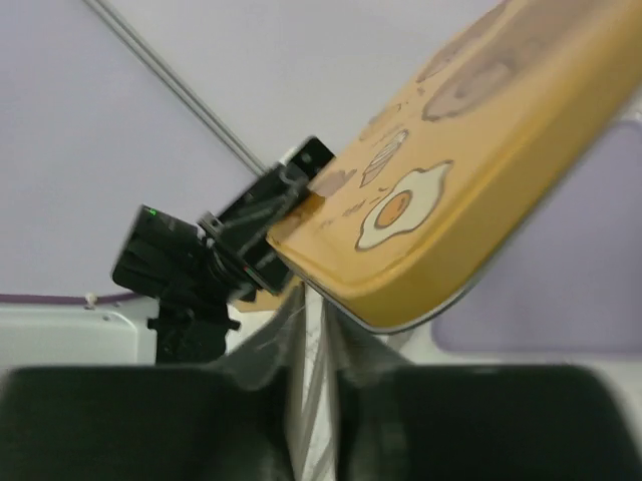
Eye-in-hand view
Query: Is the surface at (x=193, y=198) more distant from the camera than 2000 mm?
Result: no
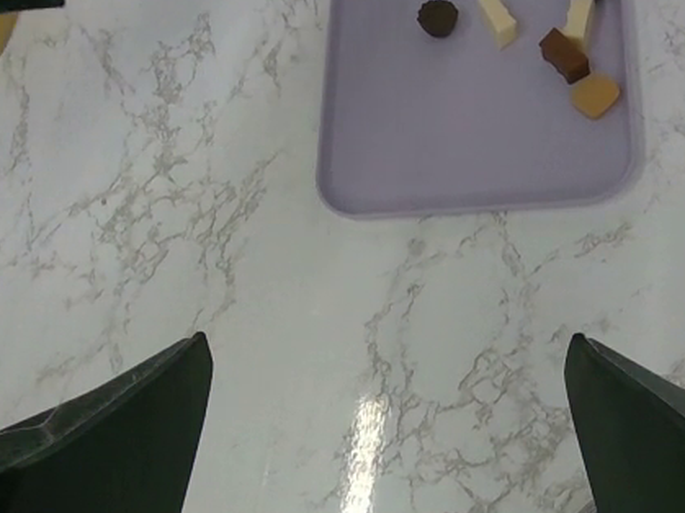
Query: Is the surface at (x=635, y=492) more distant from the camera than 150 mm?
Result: no
